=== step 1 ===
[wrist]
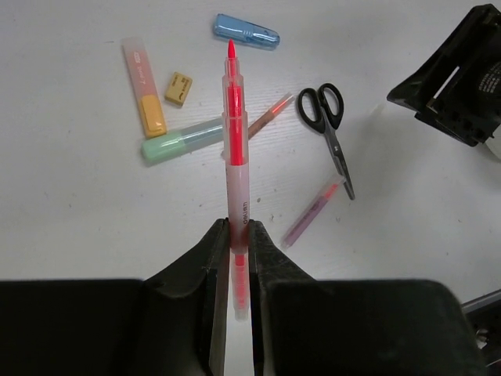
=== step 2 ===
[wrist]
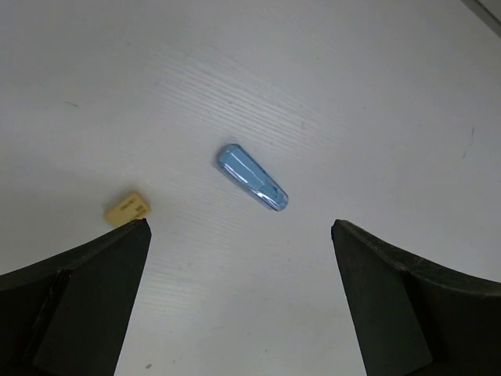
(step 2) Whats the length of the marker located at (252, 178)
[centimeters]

Estimated 8.5 cm.

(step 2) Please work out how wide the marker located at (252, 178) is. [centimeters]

Approximately 2.6 cm.

